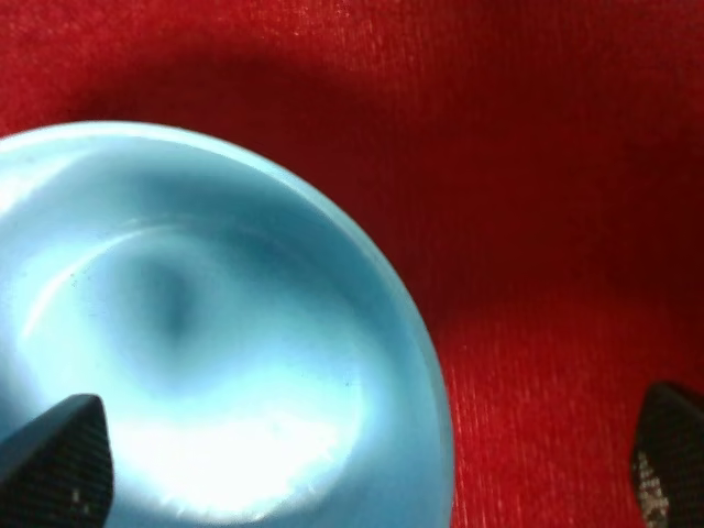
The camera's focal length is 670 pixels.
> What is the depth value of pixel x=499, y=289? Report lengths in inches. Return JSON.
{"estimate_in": 6.7}
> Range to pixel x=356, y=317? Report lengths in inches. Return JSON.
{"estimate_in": 6.3}
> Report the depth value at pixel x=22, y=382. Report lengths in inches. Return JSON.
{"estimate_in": 6.3}
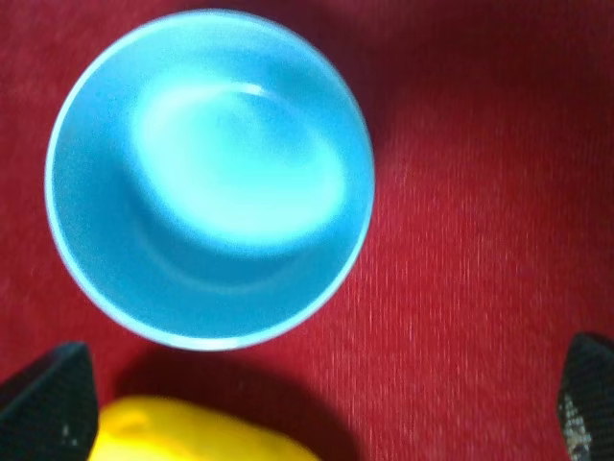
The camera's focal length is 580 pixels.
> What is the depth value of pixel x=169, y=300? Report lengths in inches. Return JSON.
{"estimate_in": 9.0}
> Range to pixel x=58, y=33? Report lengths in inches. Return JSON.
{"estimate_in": 10.2}
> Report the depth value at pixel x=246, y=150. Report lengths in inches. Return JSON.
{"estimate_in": 10.1}
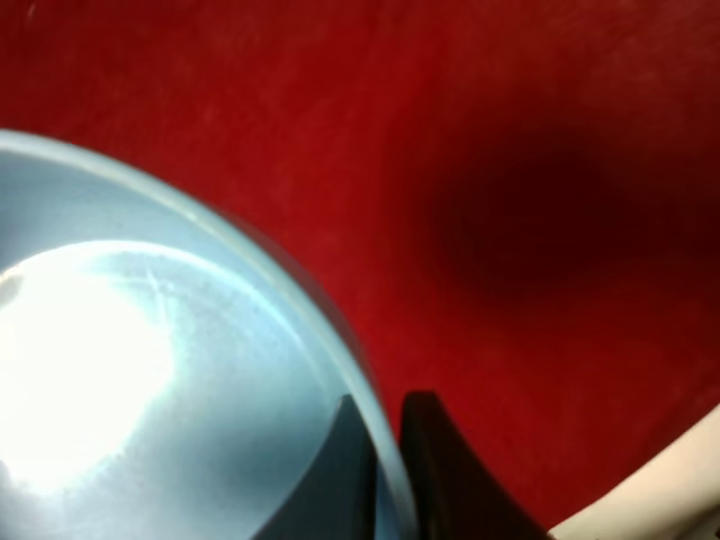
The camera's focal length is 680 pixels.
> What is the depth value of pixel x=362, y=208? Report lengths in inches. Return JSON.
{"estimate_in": 13.2}
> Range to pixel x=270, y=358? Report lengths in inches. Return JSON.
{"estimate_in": 5.3}
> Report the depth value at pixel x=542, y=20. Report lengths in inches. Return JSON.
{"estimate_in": 12.5}
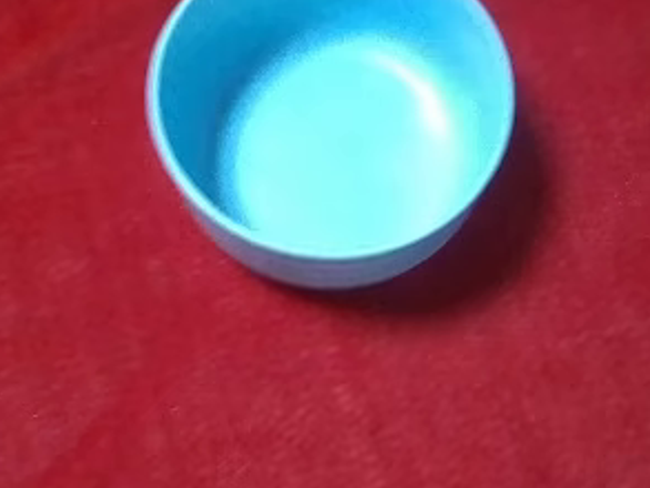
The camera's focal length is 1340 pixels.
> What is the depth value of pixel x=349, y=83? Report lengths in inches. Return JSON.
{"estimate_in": 18.8}
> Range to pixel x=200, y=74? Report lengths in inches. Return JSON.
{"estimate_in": 17.9}
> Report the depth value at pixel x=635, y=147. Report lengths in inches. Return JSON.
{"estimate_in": 18.9}
